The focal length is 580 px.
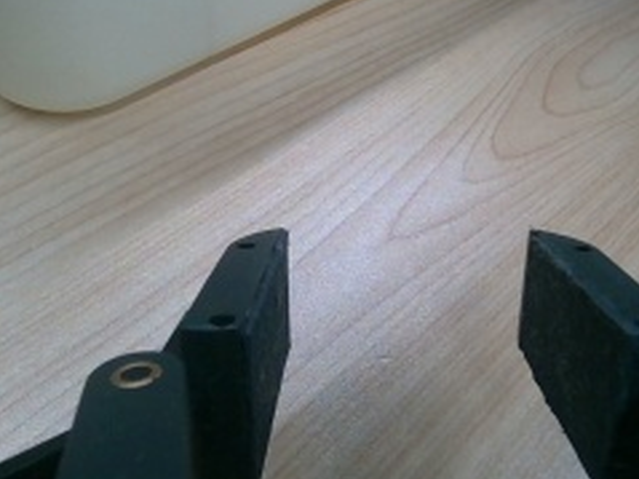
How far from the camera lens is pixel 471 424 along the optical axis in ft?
0.387

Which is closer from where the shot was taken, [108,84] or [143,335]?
[143,335]

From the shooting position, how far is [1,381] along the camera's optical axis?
0.119 m

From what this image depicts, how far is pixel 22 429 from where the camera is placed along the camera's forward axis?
0.113 m

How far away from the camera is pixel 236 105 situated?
0.174 metres

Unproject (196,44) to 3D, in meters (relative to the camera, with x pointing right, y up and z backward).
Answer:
(-0.036, 0.057, -0.172)

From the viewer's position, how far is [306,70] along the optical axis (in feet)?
0.612

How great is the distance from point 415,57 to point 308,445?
13.4 centimetres

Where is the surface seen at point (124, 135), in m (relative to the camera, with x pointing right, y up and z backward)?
(-0.054, 0.029, -0.163)

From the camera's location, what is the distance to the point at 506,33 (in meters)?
0.207

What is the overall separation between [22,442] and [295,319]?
0.190 feet

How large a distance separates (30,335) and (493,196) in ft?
0.386

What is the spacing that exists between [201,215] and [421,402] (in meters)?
0.070

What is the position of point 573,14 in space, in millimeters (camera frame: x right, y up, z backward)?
(98, 87, -218)

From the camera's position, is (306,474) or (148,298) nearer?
(306,474)

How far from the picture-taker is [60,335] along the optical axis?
12.6 centimetres

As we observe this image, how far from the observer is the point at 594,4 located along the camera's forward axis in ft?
0.735

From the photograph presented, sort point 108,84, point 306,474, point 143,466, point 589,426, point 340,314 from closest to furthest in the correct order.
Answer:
1. point 143,466
2. point 589,426
3. point 306,474
4. point 340,314
5. point 108,84

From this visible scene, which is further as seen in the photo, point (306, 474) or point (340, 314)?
point (340, 314)

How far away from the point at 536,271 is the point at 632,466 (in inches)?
1.24

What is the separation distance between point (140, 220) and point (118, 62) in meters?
0.045

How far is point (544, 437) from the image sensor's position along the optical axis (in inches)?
4.59

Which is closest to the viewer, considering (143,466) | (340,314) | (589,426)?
(143,466)
